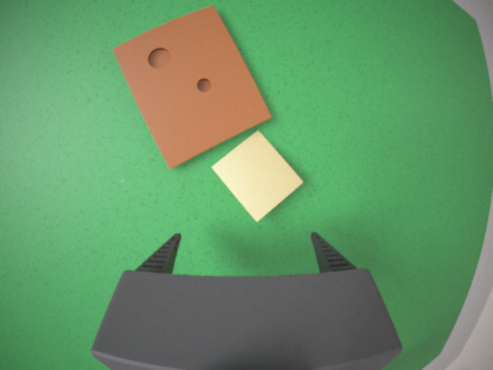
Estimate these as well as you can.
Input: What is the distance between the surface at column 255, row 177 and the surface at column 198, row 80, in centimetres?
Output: approximately 9 cm
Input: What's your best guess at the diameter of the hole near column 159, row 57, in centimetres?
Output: approximately 2 cm
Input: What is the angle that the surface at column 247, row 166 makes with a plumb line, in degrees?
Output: approximately 68 deg
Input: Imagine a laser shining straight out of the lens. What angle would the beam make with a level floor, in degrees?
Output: approximately 74 deg
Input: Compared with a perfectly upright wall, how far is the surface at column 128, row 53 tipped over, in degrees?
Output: approximately 90 deg
